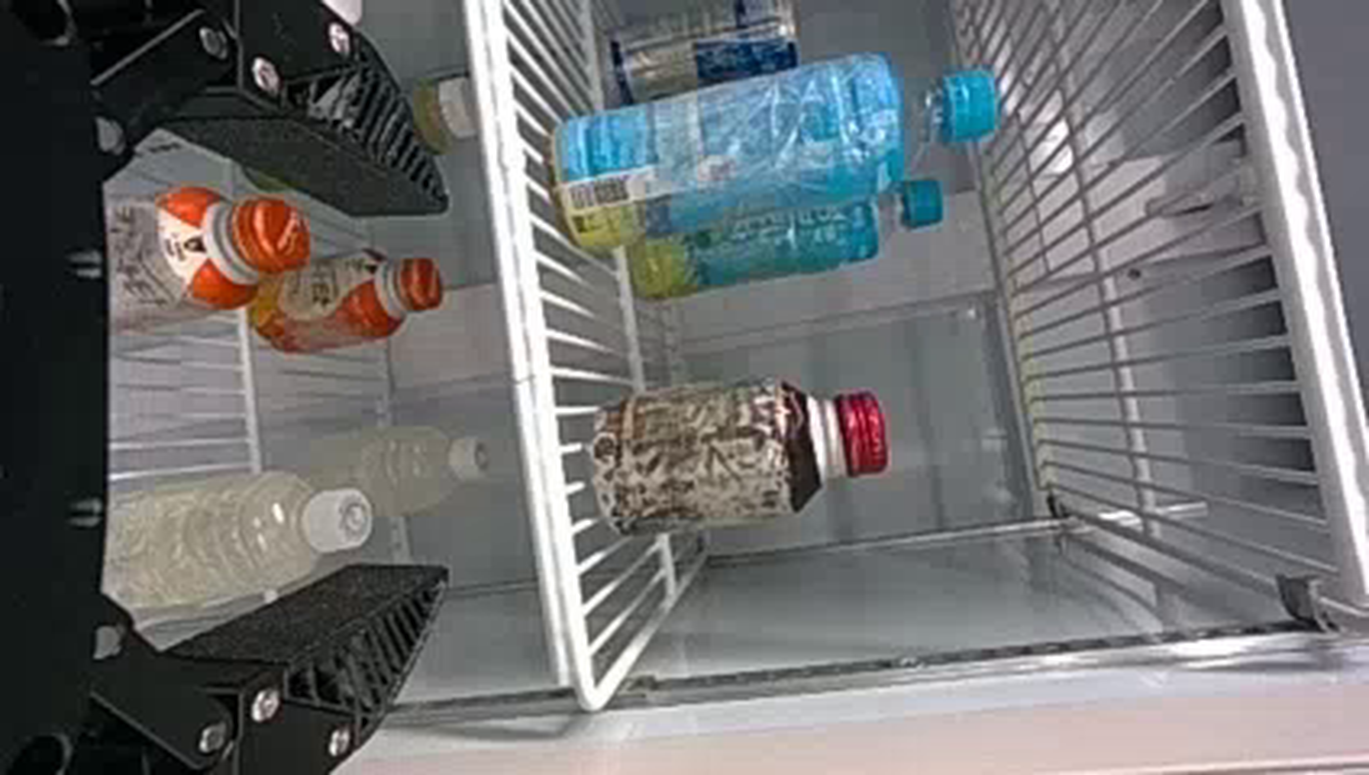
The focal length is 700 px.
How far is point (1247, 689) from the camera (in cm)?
23.5
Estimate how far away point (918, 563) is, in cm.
48.0
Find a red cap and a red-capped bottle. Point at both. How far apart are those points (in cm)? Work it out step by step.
Red cap: at (857, 405), depth: about 31.6 cm
Red-capped bottle: at (721, 456), depth: about 30.4 cm
Difference across the image: about 6.5 cm
Depth difference = 31.6 - 30.4 = 1.2 cm
Distance = sqrt(difference across the image^2 + depth difference^2) = sqrt(6.5^2 + 1.2^2) = 6.6 cm
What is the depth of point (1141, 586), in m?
0.361
